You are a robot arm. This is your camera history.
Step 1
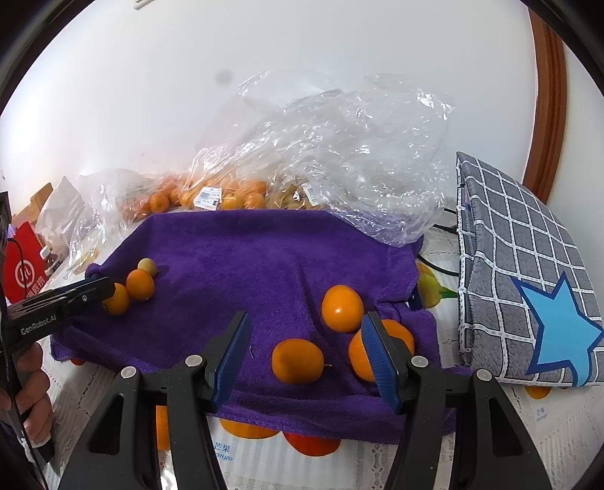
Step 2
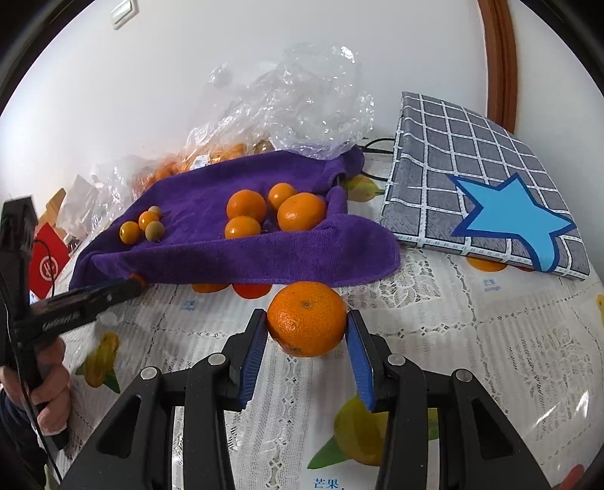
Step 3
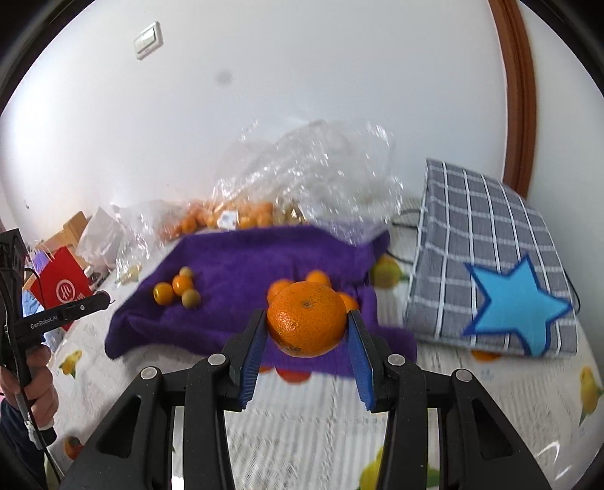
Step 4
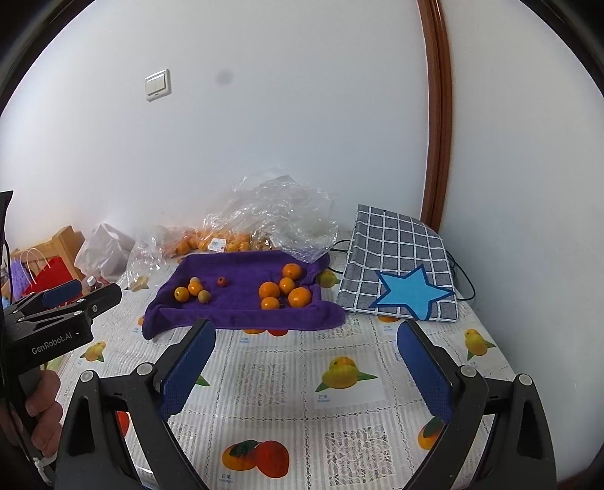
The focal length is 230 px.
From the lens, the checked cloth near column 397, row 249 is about 51.6 centimeters away.
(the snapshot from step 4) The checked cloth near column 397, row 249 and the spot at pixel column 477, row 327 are 25.9 centimeters apart.
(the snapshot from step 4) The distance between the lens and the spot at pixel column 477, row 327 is 34.2 centimeters.
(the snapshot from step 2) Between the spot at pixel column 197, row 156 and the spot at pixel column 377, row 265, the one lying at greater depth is the spot at pixel column 197, row 156.
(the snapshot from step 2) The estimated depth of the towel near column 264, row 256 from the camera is 16.8 centimeters.
